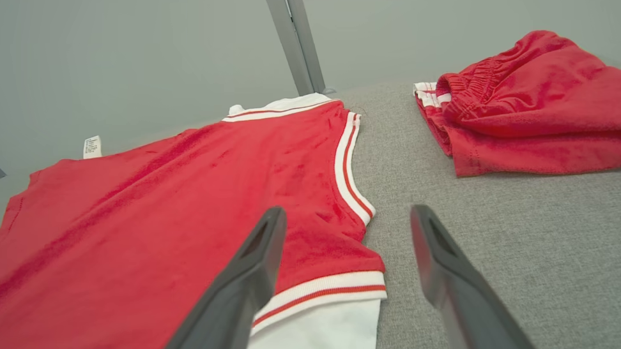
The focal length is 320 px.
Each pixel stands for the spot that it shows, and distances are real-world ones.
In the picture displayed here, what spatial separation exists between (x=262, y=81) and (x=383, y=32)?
0.29 meters

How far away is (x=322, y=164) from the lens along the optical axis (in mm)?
289

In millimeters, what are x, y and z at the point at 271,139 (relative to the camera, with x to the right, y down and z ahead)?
(-42, -38, 351)

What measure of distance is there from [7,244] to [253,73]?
1.760ft

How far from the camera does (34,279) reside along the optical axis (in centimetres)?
28.4

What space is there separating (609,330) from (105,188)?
44.5cm

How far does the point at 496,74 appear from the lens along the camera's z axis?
27.9cm

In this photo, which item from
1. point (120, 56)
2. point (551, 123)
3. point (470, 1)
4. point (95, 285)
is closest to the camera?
point (551, 123)

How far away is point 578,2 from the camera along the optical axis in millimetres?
614

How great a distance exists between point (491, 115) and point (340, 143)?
13.4cm

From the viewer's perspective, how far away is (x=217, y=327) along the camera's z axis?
6.4 cm

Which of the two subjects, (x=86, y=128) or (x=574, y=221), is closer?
(x=574, y=221)

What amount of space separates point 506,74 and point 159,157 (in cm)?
37.3

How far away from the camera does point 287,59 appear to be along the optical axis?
0.72 m

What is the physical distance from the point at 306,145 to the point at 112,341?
22.1cm

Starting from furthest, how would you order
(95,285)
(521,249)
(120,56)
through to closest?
(120,56) > (95,285) > (521,249)

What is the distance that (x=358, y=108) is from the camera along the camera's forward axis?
37.4 centimetres

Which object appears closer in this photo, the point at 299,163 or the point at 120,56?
the point at 299,163

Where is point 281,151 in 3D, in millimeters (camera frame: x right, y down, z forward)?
(-28, -22, 318)

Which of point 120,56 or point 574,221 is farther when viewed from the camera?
point 120,56

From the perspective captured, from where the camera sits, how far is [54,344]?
226 mm

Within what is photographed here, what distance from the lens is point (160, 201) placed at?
0.32 m

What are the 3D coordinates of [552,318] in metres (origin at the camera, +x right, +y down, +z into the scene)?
(0.125, 0.075, 0.146)
